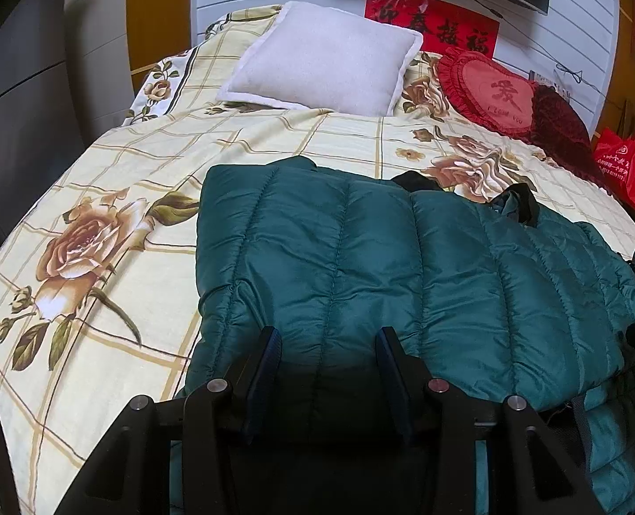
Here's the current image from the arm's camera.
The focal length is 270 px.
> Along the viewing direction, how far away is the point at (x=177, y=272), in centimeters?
19.6 centimeters, roughly.
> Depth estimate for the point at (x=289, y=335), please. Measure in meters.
The camera is 0.112 meters from the point at (x=289, y=335).
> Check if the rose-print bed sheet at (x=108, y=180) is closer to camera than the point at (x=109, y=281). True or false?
False.
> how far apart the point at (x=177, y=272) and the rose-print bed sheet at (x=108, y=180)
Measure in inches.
Best guess: 9.8 inches.
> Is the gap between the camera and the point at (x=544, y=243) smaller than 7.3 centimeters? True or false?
False.
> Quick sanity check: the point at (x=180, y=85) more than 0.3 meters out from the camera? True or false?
True.
